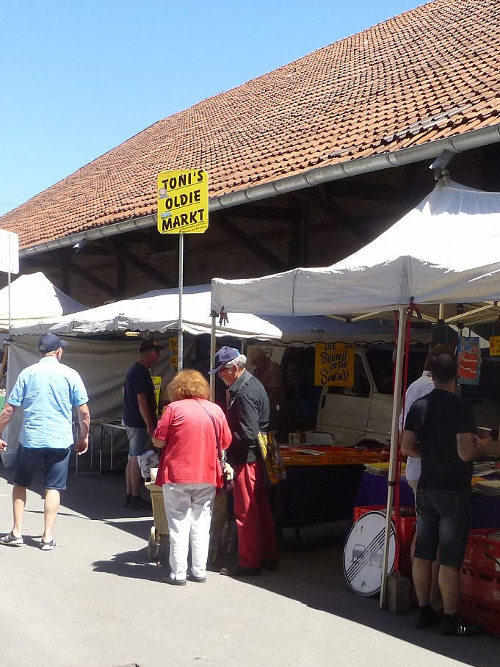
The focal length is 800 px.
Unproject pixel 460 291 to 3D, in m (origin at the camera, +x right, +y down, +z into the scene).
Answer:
(1.30, -0.26, 4.91)

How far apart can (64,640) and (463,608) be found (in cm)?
252

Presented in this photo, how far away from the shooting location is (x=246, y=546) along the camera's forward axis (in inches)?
245

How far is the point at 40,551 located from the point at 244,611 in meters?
2.33

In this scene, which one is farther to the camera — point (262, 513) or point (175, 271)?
point (175, 271)

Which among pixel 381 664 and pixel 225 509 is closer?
pixel 381 664

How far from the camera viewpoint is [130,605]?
17.6 feet

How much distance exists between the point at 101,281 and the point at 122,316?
300 inches

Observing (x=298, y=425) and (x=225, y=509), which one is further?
(x=298, y=425)

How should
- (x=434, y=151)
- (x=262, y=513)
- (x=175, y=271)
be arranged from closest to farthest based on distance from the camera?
(x=262, y=513) → (x=434, y=151) → (x=175, y=271)

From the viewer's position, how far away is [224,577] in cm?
619

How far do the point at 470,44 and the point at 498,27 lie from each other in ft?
1.87

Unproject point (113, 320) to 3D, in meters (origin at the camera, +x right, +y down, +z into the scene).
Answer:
(-1.55, -0.15, 9.07)

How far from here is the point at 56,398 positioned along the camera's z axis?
22.3 ft

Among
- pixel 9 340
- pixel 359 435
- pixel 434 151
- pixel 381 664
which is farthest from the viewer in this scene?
pixel 9 340

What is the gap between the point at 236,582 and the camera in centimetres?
605

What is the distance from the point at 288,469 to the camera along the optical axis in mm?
7160

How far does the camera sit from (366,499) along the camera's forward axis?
258 inches

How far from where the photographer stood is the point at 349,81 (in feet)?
43.9

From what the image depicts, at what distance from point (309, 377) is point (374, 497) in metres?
4.16

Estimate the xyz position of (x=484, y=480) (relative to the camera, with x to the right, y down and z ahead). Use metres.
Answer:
(1.64, 1.03, 5.59)

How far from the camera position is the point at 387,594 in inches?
214

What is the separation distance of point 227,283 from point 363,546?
2.44 meters
